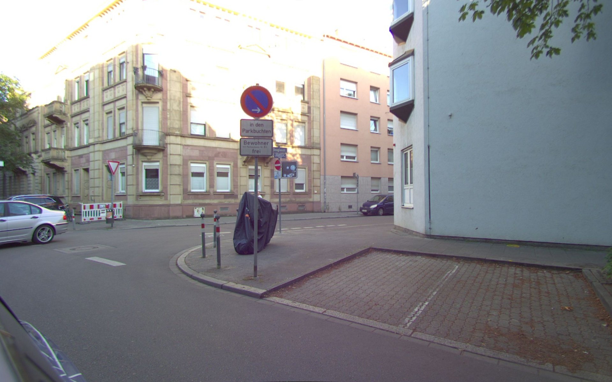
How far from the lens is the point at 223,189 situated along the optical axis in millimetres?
21739

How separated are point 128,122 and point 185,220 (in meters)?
6.91

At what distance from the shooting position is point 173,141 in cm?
1966

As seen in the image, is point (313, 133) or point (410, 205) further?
point (313, 133)

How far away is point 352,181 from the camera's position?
27784 millimetres

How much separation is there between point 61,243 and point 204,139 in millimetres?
11597

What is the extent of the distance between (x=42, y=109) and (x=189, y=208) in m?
20.4

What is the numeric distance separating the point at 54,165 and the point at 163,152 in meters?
11.9

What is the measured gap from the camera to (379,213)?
23.9m

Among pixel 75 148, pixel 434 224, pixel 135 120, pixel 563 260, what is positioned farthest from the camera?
pixel 75 148

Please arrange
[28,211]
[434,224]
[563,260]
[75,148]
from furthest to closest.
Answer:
[75,148] → [28,211] → [434,224] → [563,260]

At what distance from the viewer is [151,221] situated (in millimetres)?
18983

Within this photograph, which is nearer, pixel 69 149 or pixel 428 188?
pixel 428 188

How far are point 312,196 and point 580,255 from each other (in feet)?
62.5

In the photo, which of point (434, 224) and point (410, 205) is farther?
point (410, 205)

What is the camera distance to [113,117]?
2123 centimetres

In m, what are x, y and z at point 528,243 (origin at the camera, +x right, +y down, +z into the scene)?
(5.85, 1.34, 8.18)

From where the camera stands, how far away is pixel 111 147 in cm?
2133

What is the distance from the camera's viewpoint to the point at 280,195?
2381cm

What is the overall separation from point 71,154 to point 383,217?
24716mm

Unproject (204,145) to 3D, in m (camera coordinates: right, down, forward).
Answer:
(-6.34, -2.87, 20.83)

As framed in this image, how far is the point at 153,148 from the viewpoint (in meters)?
18.7

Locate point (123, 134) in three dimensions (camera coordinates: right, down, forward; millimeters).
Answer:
(-11941, -3608, 21364)
